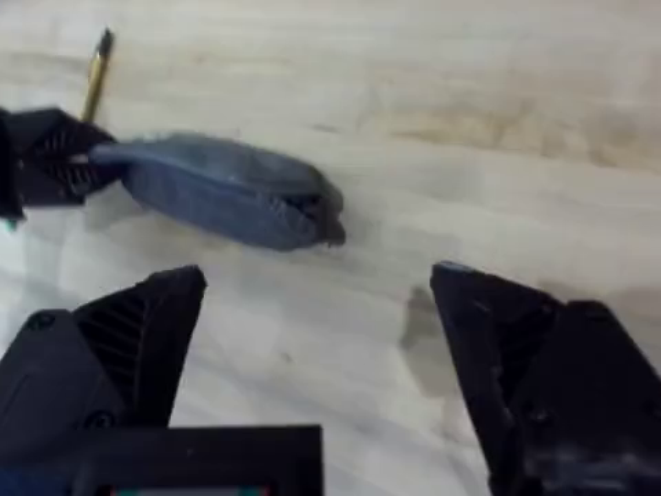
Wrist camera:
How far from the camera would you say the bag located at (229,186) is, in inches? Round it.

approx. 15 inches

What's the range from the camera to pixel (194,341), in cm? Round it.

approx. 49 centimeters

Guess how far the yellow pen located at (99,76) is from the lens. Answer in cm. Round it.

approx. 58 centimeters

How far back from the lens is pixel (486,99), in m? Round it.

approx. 0.40 meters

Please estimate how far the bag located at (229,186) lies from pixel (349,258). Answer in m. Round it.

approx. 0.12 meters

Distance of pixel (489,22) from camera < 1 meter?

yes

